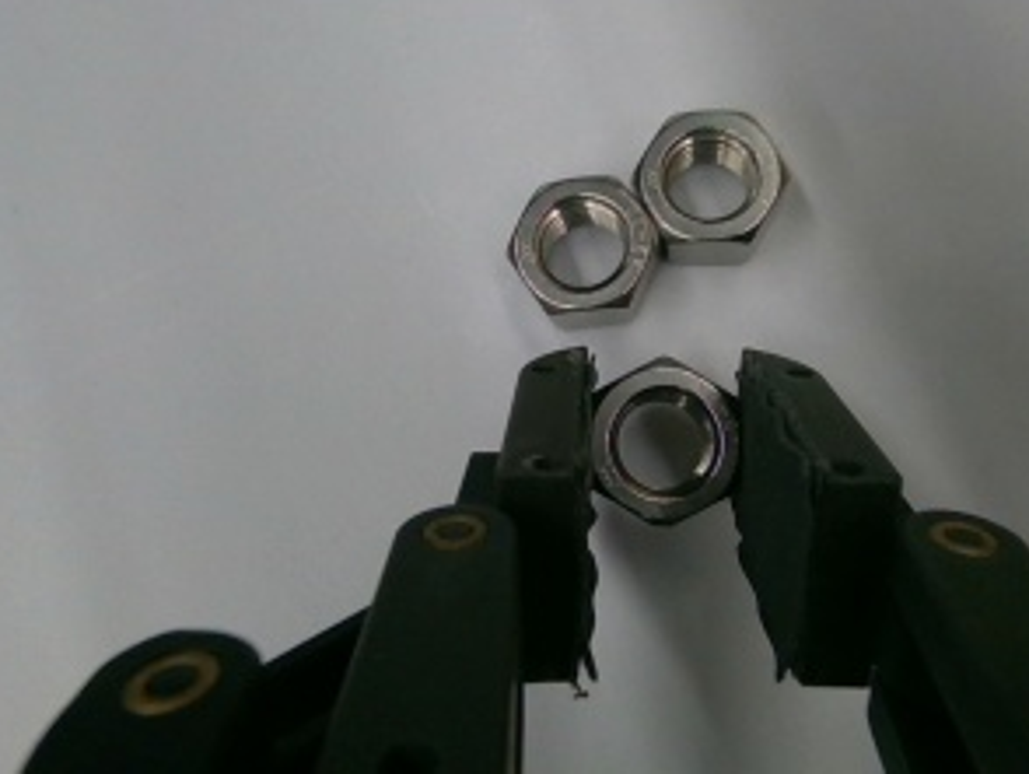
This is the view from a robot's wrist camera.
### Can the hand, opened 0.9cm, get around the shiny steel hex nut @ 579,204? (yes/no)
no

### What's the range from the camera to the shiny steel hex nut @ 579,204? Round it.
12cm

